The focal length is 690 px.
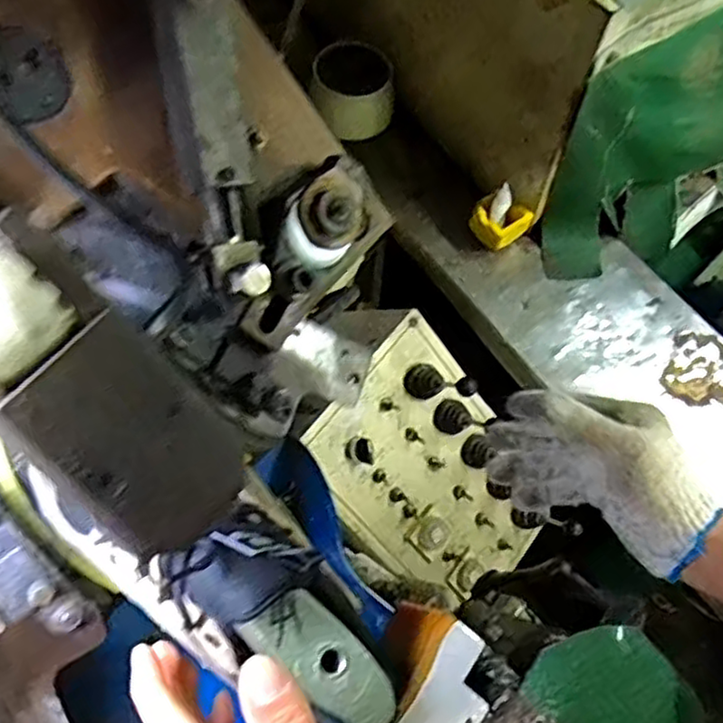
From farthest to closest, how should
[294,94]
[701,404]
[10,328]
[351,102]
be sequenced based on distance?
[351,102], [701,404], [294,94], [10,328]

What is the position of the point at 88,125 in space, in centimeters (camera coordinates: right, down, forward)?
(-13.9, -12.0, 35.2)

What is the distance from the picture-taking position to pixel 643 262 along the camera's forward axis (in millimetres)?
916

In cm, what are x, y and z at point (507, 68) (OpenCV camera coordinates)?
(16.6, -33.2, 78.4)

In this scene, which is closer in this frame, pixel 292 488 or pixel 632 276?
pixel 292 488

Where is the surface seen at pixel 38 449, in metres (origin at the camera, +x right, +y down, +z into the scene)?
(-0.086, 0.024, 0.185)

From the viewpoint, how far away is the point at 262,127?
409 mm

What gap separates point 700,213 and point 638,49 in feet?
1.050

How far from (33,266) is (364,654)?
0.256m

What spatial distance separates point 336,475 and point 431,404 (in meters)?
0.135

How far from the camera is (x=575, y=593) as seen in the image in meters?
0.565

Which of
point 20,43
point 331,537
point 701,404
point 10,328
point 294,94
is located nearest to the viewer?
point 10,328

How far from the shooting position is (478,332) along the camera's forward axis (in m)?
0.919

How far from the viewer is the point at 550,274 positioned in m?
0.929

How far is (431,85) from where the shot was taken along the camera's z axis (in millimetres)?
918

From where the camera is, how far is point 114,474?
19.6 cm

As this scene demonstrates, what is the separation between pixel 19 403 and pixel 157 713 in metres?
0.201

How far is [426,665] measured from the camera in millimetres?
382

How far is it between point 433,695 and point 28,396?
0.292 meters

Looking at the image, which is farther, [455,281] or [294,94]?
[455,281]

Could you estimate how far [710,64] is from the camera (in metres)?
0.796

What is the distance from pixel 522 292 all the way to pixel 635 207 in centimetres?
19.2

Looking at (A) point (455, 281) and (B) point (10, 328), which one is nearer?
(B) point (10, 328)
